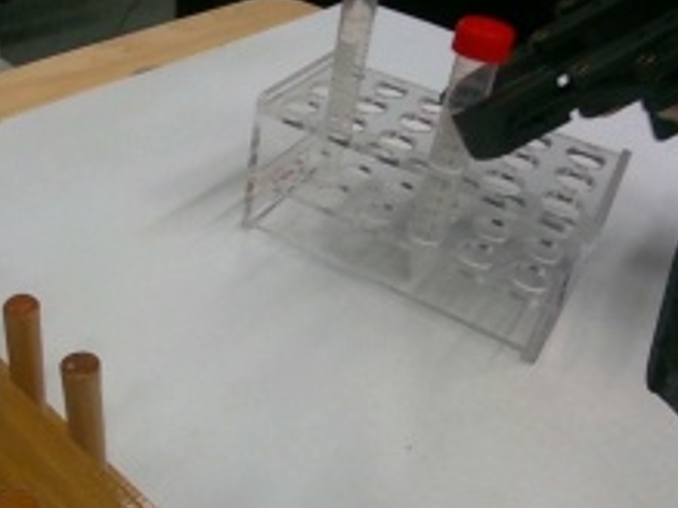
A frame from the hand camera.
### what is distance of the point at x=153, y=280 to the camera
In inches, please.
Approx. 11.9 in.

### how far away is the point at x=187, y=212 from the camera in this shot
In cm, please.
Approx. 34.9 cm.

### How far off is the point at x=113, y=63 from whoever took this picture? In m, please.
Approx. 0.518 m.

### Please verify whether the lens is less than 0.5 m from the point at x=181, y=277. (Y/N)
Y.

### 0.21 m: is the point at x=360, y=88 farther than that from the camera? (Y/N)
Y.

